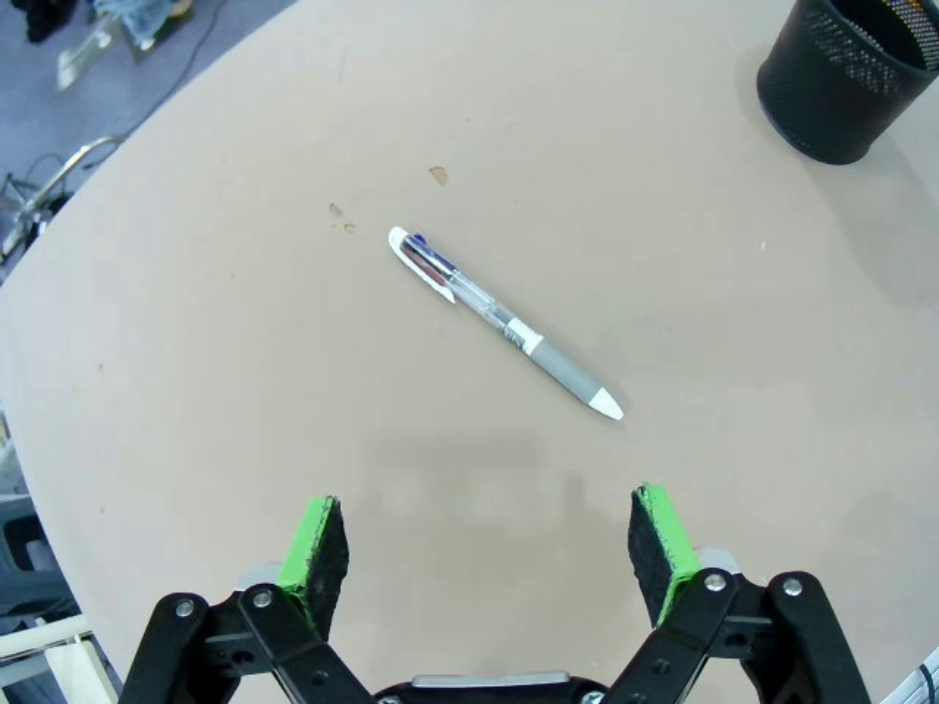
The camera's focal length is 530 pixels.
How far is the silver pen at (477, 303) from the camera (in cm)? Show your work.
Physical size ≈ 14.2 cm
Edge pixels: (389, 231), (617, 419)
Size in pixels = √((617 - 389)² + (419 - 231)²) = 296 px
Distance = focal length × physical size / size in pixels = 530 × 14.2 / 296 = 25.4 cm
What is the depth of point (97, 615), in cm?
26.9
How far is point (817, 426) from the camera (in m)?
0.223
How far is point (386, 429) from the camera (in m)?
0.253
